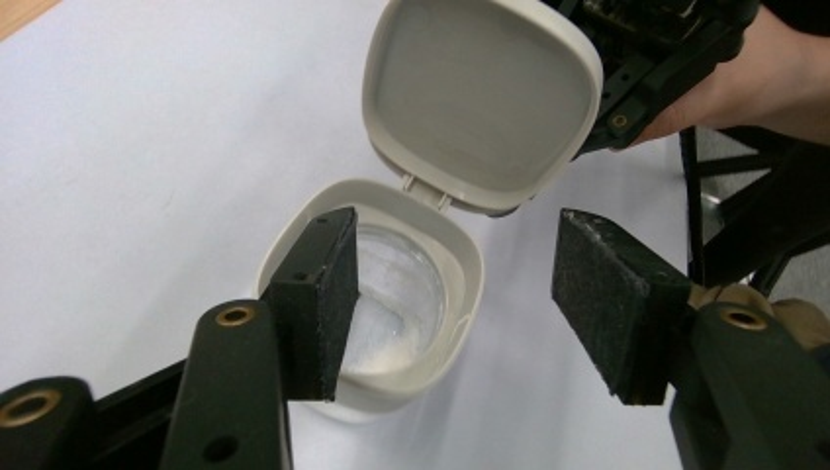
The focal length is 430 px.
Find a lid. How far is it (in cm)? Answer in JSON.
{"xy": [482, 81], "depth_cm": 14.0}
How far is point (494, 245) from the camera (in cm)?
28.6
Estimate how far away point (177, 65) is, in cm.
29.9
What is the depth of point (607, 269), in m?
0.08
